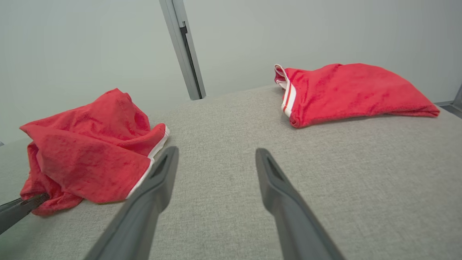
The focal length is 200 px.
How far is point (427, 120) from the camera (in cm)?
25.6
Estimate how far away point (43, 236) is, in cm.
21.9
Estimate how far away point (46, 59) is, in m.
0.66
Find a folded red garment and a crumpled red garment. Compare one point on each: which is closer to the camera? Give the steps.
Folded red garment: pixel (344, 92), depth ≈ 30.0 cm
Crumpled red garment: pixel (92, 160), depth ≈ 21.8 cm
Comparison: 21.8 < 30.0
Closer to the camera: crumpled red garment
